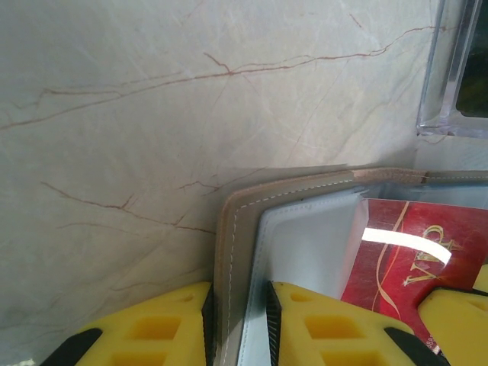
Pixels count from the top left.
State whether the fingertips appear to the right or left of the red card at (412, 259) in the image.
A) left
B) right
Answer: A
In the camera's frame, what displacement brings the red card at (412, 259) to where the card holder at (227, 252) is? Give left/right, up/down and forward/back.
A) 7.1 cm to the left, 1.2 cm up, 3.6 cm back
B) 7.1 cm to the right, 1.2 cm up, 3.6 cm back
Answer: A
